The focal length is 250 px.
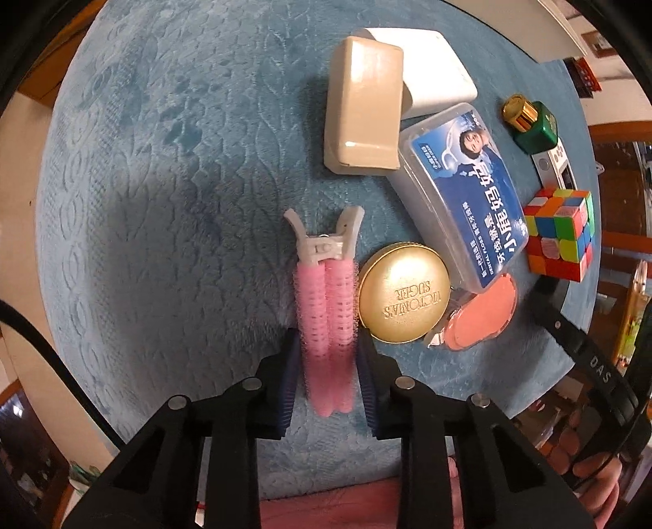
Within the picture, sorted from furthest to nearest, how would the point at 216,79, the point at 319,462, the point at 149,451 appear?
the point at 319,462 → the point at 216,79 → the point at 149,451

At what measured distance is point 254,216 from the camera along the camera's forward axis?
0.10 meters

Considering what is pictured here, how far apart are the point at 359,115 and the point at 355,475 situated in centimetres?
21.9

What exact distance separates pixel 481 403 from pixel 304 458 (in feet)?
0.40

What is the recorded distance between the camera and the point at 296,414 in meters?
0.12

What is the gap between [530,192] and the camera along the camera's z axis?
138mm

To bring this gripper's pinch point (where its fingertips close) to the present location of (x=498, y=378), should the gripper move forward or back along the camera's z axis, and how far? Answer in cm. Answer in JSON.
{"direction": "forward", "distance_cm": 3.1}

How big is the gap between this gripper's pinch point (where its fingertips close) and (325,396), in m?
0.03

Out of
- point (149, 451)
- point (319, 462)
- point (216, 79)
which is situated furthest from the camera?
point (319, 462)

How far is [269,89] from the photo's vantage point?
0.297 ft

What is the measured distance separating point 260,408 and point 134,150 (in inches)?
4.75

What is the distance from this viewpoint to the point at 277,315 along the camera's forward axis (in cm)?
10.9

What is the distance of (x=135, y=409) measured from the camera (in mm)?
97

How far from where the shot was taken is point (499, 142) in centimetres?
12.4

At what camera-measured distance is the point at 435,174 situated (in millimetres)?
91

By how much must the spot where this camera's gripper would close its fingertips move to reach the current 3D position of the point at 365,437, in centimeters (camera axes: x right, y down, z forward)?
(2.5, 7.2, 0.4)

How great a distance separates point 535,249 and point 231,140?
20.0cm

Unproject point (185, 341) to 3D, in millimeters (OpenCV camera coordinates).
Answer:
(-66, 32, 100)

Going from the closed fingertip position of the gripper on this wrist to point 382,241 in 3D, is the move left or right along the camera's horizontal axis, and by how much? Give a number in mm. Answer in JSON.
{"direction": "right", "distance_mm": 26}

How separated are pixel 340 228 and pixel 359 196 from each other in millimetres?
20

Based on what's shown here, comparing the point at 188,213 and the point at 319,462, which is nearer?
the point at 188,213

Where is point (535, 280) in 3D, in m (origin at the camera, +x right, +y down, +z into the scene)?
(0.172, 0.008, 0.154)

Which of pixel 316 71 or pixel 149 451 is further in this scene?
pixel 316 71

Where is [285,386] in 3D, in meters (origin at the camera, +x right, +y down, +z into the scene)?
(-0.014, 0.039, 0.078)

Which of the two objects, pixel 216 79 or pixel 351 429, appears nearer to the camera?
pixel 216 79

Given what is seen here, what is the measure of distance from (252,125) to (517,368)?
10.61 inches

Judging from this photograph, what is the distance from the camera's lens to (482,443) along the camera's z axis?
0.147 feet
